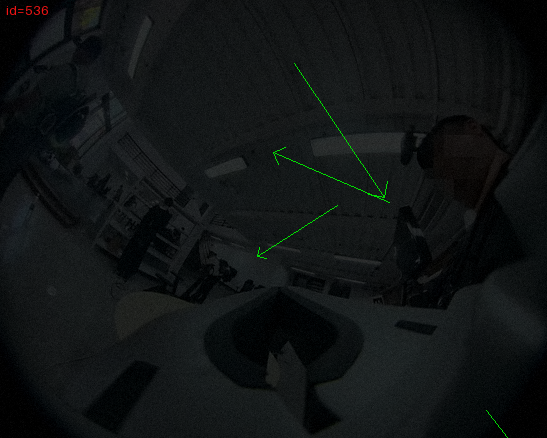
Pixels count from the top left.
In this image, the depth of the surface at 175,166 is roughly 3.0m.
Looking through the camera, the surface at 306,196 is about 2.5m away.
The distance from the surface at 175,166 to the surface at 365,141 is 4.1m.
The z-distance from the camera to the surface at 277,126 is 1.4m.
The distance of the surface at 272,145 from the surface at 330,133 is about 0.8m.
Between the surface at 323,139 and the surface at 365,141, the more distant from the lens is the surface at 323,139.
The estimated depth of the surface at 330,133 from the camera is 1.4m.
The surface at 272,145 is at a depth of 1.8m.
